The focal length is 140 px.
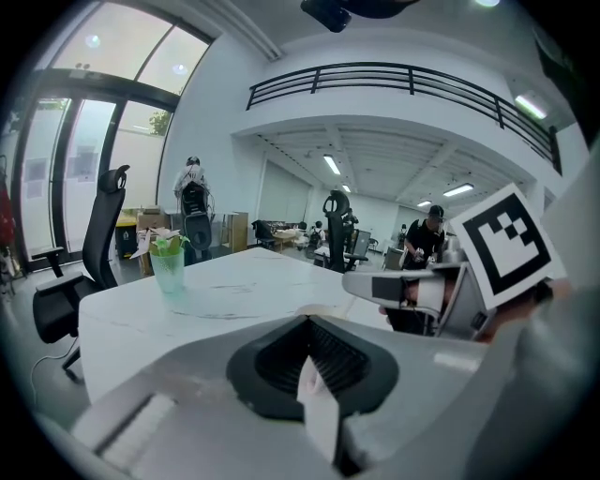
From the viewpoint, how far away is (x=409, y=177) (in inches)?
122.39

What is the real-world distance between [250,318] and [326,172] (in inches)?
205.91

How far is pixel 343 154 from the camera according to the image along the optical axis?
2.929 metres

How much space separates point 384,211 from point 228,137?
5337 millimetres

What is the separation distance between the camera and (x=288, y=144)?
3.100m

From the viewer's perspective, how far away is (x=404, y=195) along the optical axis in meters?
4.212

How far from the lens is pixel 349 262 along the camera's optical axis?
137.4 centimetres

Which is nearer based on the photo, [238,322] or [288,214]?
[238,322]

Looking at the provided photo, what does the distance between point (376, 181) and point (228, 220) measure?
4590 mm

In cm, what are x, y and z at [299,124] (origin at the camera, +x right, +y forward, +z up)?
(-5.9, 184.4, 187.6)

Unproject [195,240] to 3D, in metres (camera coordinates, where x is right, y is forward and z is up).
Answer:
(-1.344, 1.523, 0.036)

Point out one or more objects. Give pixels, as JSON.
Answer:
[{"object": "white straw", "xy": [316, 413]}]

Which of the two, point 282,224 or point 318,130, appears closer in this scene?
point 318,130

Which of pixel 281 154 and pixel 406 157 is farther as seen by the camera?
pixel 281 154

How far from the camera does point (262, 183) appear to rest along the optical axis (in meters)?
3.468

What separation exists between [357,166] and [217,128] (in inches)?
137.09

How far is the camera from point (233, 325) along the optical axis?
0.785 ft

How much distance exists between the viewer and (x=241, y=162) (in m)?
2.772
